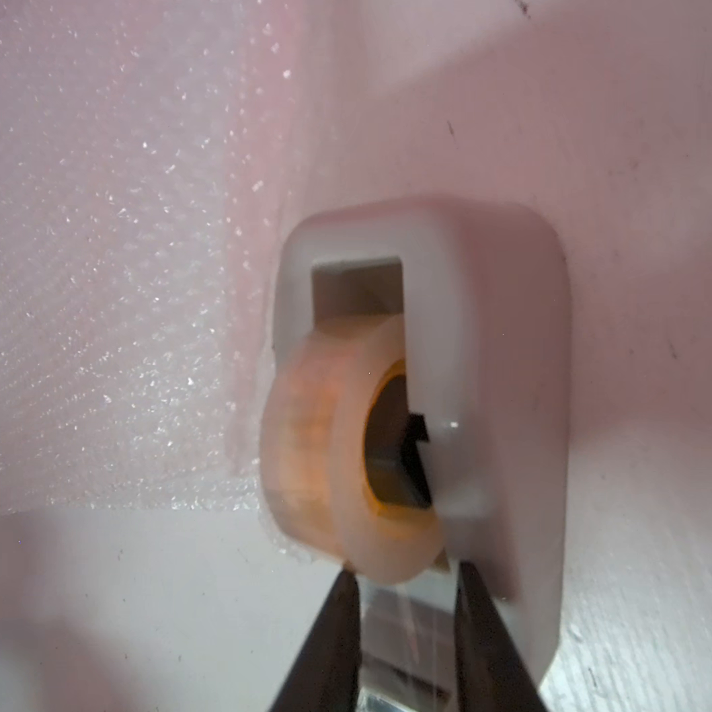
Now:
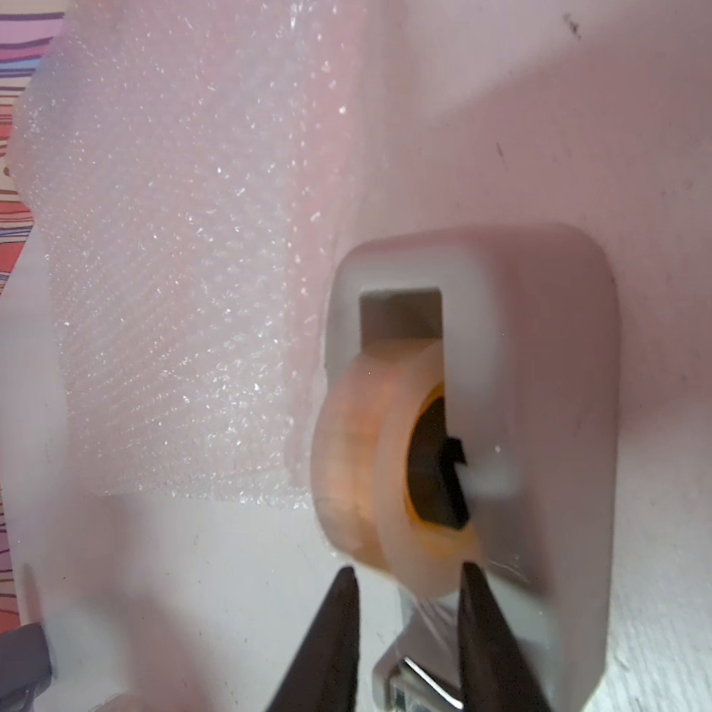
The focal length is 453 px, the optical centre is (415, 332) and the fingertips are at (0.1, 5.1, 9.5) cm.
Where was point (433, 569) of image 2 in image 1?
[392, 555]
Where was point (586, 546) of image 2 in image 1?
[542, 522]
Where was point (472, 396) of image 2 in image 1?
[435, 370]
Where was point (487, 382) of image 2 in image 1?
[452, 354]
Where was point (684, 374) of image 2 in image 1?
[631, 348]
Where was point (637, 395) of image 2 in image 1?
[587, 370]
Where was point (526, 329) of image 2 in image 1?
[488, 300]
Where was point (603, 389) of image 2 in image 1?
[556, 366]
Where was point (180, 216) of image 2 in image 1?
[98, 196]
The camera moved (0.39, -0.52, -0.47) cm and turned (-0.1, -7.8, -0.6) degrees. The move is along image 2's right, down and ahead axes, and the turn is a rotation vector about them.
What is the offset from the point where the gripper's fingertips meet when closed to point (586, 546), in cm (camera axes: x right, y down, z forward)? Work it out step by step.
In image 1: (542, 522)
Lens distortion: small
Corrected for the turn = (542, 522) rotated by (0.1, 7.8, 0.6) degrees = (609, 532)
Disparity in x = 609 - 586 = 23 px
Pixels from centre = 609 - 415 = 194 px
Depth = (focal length * move right - pixels from centre * move ahead) / disparity = (453 * 0.39 - 194 * (-0.47)) / 23 = (176.67 - (-91.18)) / 23 = 267.85 / 23 = 11.6 cm
Right of the camera ≈ 4.4 cm
Down from the camera ≈ 5.2 cm
From the fingertips = (right, down, depth) - fingertips = (4.4, 5.2, 11.6) - (0.1, 5.1, 9.5) = (4.3, 0.1, 2.1) cm
Would the fingertips close on that exact spot? no
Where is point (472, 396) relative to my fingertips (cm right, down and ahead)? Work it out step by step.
In image 1: (435, 370)
Lens distortion: small
Corrected for the turn = (435, 370) rotated by (0.1, 7.8, 0.6) degrees = (497, 370)
Disparity in y = 370 - 396 = -26 px
Pixels from centre = 370 - 332 = 38 px
Depth = (focal length * move down - pixels from centre * move ahead) / disparity = (453 * (-0.52) - 38 * (-0.47)) / (-26) = (-235.56 - (-17.86)) / (-26) = -217.7 / (-26) = 8.4 cm
Right of the camera = (x - centre x) * depth / focal length = (472 - 415) * 8.4 / 453 = 1.1 cm
Down from the camera = (y - centre y) * depth / focal length = (396 - 332) * 8.4 / 453 = 1.2 cm
From the fingertips = (right, down, depth) - fingertips = (1.1, 1.2, 8.4) - (0.1, 5.1, 9.5) = (1.0, -3.9, -1.1) cm
Would the fingertips close on that exact spot? no
